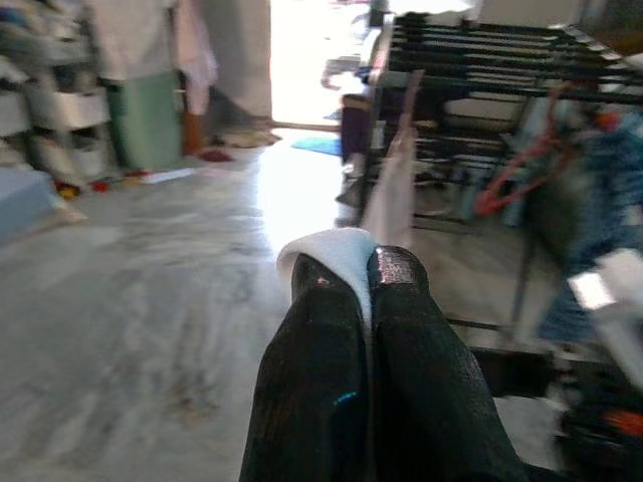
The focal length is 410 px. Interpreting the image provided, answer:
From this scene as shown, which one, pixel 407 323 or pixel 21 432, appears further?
pixel 21 432

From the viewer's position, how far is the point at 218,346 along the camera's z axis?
3.995ft

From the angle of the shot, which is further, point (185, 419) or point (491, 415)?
point (185, 419)

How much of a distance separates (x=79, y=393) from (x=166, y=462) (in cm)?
31.7

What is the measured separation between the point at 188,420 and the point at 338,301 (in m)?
1.10

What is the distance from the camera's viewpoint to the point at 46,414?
98.5 centimetres

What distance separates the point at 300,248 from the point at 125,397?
115.8 centimetres

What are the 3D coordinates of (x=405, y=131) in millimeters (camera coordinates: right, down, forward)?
(175, -243, 897)

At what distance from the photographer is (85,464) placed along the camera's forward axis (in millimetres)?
901

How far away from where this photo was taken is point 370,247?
0.310 ft

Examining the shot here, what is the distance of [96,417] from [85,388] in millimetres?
101

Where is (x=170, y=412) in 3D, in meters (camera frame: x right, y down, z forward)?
(-0.398, 0.439, 1.021)

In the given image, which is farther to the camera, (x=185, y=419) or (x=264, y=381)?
(x=185, y=419)

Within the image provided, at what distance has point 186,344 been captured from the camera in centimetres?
121.1

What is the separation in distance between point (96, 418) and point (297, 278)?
3.773ft

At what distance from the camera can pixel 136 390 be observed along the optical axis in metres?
1.06

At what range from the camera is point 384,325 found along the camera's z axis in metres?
0.07

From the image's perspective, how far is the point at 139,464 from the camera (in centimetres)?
91.0

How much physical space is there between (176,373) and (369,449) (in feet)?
3.90

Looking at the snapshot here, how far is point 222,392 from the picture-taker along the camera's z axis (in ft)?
3.57

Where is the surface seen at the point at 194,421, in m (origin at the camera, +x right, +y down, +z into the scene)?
(-0.332, 0.456, 1.009)
